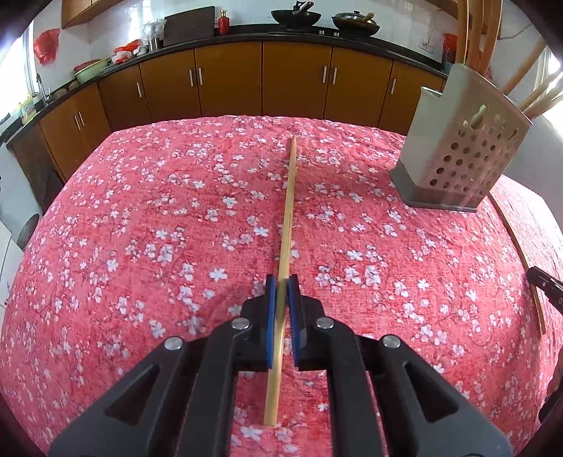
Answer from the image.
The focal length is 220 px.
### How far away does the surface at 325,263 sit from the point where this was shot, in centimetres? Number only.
14

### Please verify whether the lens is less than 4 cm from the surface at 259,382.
No.

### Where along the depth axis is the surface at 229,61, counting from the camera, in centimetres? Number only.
90

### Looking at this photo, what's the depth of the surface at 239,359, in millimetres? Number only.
61

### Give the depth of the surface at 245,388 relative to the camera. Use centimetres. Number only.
9

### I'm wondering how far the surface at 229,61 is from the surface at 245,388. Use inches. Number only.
52

